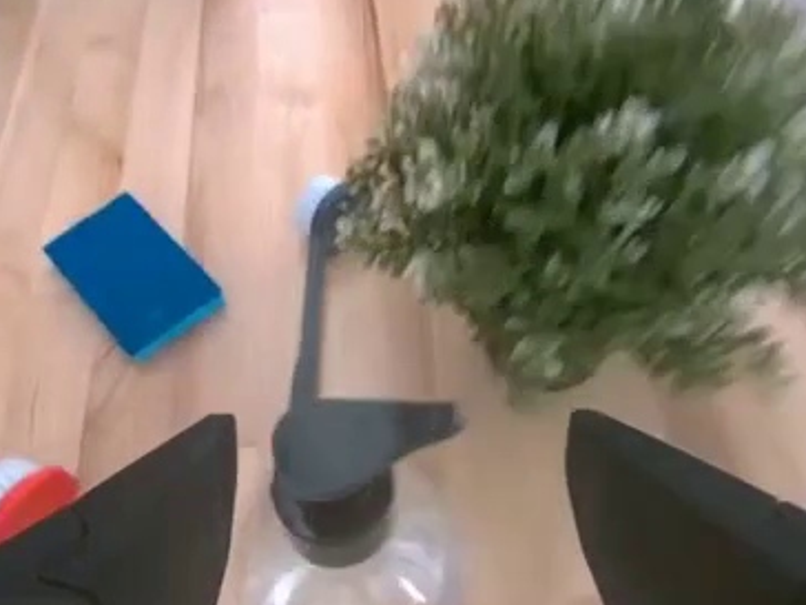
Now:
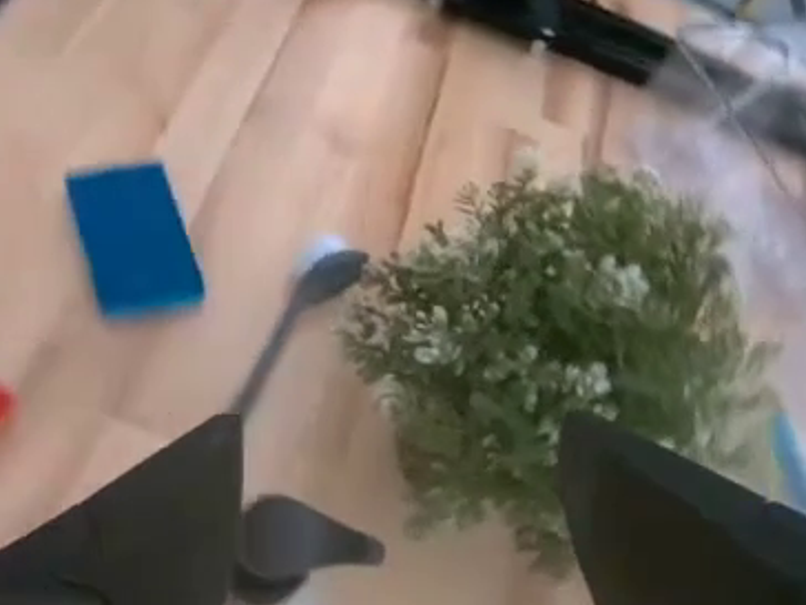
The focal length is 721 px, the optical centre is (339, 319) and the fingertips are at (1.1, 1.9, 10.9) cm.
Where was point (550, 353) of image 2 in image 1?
[571, 127]
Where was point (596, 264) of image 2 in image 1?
[575, 3]
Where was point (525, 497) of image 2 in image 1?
[628, 309]
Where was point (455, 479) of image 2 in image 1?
[539, 327]
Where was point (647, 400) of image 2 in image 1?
[710, 116]
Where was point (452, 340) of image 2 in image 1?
[454, 169]
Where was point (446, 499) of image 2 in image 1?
[536, 350]
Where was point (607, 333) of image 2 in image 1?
[629, 68]
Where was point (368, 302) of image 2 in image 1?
[365, 198]
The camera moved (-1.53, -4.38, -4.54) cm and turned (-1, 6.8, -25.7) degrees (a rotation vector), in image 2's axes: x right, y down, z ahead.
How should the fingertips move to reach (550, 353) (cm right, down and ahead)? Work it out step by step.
In image 1: (571, 127)
Lens distortion: small
With the camera's turn undone = (571, 127) rotated by (1, -6.8, 25.7) degrees = (543, 219)
Parallax in y = 219 - 353 = -134 px
Pixels from centre = 219 - 319 = -100 px
Depth = (focal length * move down - pixels from centre * move ahead) / parallax = (721 * (-4.38) - (-100) * (-4.54)) / (-134) = (-3157.98 - 454) / (-134) = -3611.98 / (-134) = 27.0 cm
Right of the camera = (x - centre x) * depth / focal length = (550 - 339) * 27.0 / 721 = 7.9 cm
Down from the camera = (y - centre y) * depth / focal length = (353 - 319) * 27.0 / 721 = 1.3 cm
Offset = (right, down, depth) - fingertips = (7.9, 1.3, 27.0) - (1.1, 1.9, 10.9) = (6.8, -0.6, 16.1) cm
Is that point where the fingertips would close? no
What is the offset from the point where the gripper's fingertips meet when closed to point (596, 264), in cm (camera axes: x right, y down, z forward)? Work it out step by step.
In image 1: (575, 3)
Lens distortion: small
With the camera's turn undone = (575, 3) rotated by (1, -6.8, 25.7) degrees = (598, 113)
Parallax in y = 113 - 264 = -151 px
Pixels from centre = 113 - 319 = -206 px
Depth = (focal length * move down - pixels from centre * move ahead) / parallax = (721 * (-4.38) - (-206) * (-4.54)) / (-151) = (-3157.98 - 935.24) / (-151) = -4093.22 / (-151) = 27.1 cm
Right of the camera = (x - centre x) * depth / focal length = (596 - 339) * 27.1 / 721 = 9.7 cm
Down from the camera = (y - centre y) * depth / focal length = (264 - 319) * 27.1 / 721 = -2.1 cm
Offset = (right, down, depth) - fingertips = (9.7, -2.1, 27.1) - (1.1, 1.9, 10.9) = (8.6, -4.0, 16.2) cm
Is that point where the fingertips would close? no
